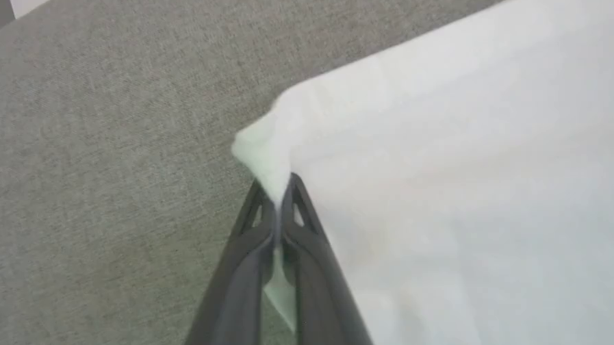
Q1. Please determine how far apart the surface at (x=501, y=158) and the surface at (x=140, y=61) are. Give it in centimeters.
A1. 14.1

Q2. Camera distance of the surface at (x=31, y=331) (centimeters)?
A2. 12.9

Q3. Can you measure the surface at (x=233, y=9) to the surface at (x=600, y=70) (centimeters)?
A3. 13.5

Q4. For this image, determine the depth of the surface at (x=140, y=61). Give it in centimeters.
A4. 12.9

